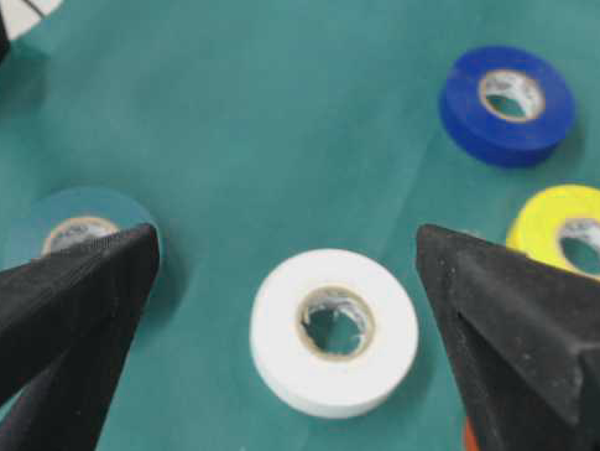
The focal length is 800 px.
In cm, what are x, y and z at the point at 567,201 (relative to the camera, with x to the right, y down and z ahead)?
(13.9, -1.3, 41.6)

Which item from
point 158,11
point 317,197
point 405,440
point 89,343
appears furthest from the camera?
point 158,11

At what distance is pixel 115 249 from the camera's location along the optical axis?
12.9cm

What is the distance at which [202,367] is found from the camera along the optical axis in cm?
36.6

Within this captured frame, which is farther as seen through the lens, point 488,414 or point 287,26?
point 287,26

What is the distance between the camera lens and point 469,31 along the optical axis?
0.496 metres

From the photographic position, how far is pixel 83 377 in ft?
0.414

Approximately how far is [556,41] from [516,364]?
43.9 centimetres

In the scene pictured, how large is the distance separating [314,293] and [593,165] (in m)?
0.190

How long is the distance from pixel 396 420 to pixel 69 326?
0.901 ft

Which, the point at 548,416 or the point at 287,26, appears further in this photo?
the point at 287,26

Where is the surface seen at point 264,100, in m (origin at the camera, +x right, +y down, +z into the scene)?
(-0.020, -0.070, 0.450)

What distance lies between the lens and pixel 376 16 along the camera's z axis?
0.494m

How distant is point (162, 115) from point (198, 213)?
0.214 ft

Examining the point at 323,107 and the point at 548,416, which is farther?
the point at 323,107

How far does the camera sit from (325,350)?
37.5 cm

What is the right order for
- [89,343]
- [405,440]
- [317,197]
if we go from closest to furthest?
1. [89,343]
2. [405,440]
3. [317,197]

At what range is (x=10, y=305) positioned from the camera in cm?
10.1

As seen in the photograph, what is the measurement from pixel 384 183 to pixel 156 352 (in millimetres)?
150

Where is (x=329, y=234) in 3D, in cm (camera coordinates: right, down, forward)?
(1.5, 0.5, 41.0)

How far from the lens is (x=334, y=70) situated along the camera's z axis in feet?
1.533

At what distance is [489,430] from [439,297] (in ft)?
0.092

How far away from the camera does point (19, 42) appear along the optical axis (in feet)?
1.466
